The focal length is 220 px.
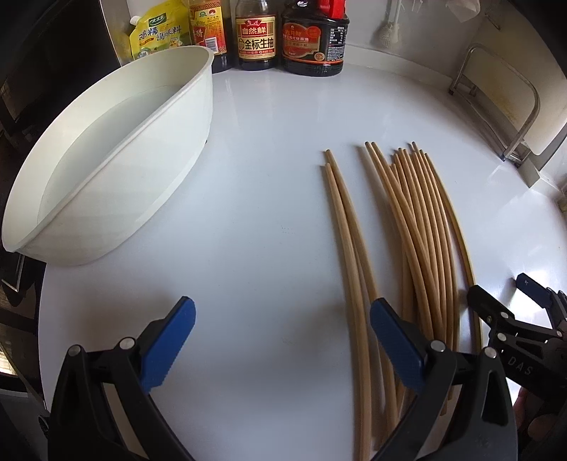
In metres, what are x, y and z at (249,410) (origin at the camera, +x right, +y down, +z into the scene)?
(-0.020, 0.104, 0.099)

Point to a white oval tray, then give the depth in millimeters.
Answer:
[106,163], 77 millimeters

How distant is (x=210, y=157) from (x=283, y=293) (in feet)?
0.444

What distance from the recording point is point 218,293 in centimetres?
13.0

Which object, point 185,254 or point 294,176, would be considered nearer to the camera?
point 185,254

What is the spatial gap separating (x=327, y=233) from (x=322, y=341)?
7.3cm

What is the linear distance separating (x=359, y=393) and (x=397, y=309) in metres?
0.061

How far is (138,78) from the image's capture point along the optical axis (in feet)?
0.646

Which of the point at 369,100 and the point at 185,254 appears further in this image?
the point at 369,100

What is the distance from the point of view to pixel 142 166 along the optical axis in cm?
10.3

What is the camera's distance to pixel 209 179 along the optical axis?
17.0 centimetres

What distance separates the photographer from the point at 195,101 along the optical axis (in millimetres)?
119

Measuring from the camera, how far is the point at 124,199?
10.5 centimetres

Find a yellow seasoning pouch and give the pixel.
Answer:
(155, 32)

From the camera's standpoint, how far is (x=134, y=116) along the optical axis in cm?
18.9

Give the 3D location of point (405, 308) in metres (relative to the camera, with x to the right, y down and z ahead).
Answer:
(0.082, 0.048, 0.124)

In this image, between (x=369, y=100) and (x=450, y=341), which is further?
(x=369, y=100)

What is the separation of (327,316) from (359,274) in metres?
0.035

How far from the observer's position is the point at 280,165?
0.578 ft
